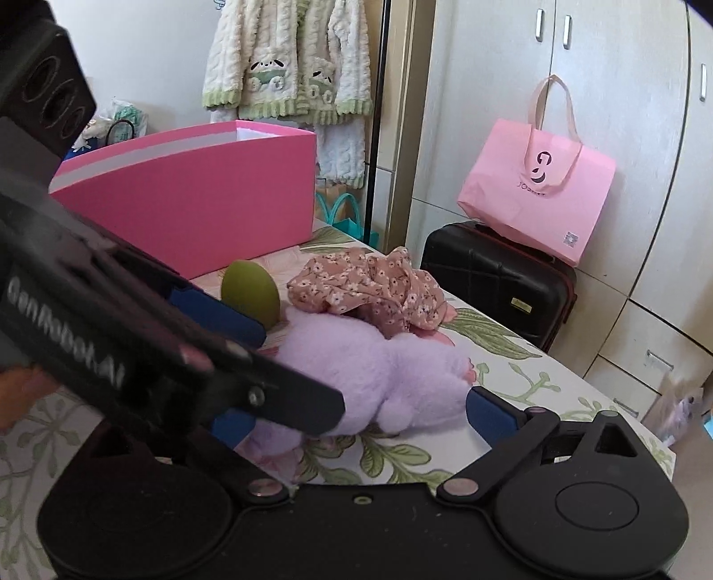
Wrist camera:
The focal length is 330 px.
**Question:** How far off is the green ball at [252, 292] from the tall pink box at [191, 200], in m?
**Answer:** About 0.100 m.

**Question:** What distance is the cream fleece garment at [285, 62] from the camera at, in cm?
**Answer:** Roughly 76.7 cm from the viewpoint.

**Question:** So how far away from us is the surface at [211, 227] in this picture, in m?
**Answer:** About 0.247 m.

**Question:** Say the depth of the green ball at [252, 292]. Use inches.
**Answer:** 7.9 in, roughly.

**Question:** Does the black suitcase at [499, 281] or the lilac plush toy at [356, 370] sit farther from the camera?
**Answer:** The black suitcase sits farther back.

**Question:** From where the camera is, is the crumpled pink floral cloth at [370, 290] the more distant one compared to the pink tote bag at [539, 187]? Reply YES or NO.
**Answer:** NO

